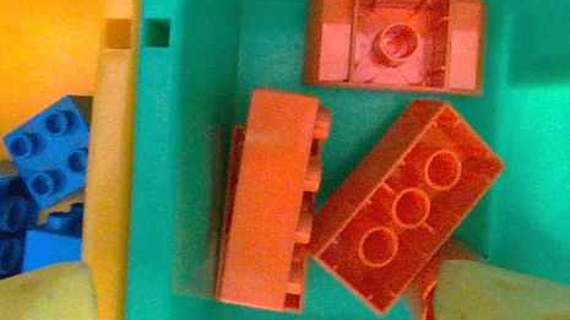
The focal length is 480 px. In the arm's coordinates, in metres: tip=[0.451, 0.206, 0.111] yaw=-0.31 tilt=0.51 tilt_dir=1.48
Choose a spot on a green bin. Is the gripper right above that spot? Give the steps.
Green bin: pixel (549, 54)
Where the gripper would land: (281, 234)
Error right in the image ~ 0.079 m
Error up in the image ~ 0.052 m
Image right, in the arm's axes = (cos(yaw), sin(yaw)) = (cos(-0.31), sin(-0.31)) = (0.952, -0.305)
Image up, in the arm's axes = (-sin(yaw), cos(yaw)) = (0.305, 0.952)
Move = error right * image right + error up * image up = 0.079 * (0.952, -0.305) + 0.052 * (0.305, 0.952) = (0.091, 0.025) m
Target = tip + move = (0.451, 0.206) + (0.091, 0.025) = (0.542, 0.231) m
Distance to move = sqrt(0.091**2 + 0.025**2) = 0.094 m
Lined up (within 0.02 m)? 0.094 >= 0.02, so no
